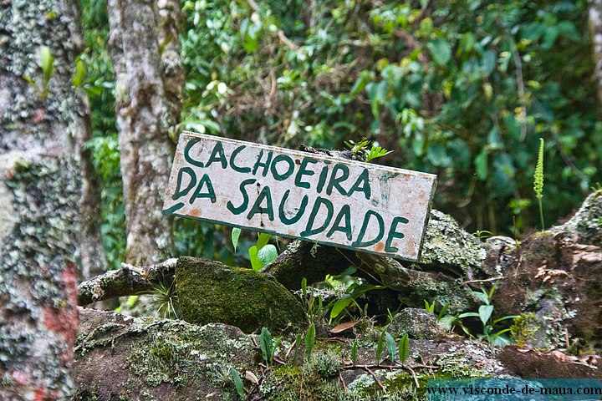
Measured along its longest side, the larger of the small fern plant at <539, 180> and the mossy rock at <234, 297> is the mossy rock.
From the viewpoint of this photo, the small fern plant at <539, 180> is 2.18 meters away.
